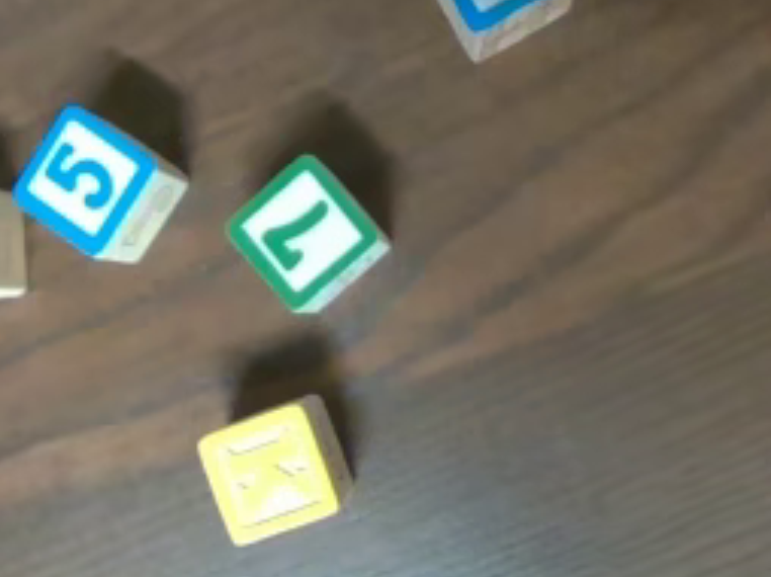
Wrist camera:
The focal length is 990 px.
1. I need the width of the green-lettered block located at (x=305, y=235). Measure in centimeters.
~3.0 cm
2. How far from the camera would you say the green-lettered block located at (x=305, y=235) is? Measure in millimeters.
~251 mm
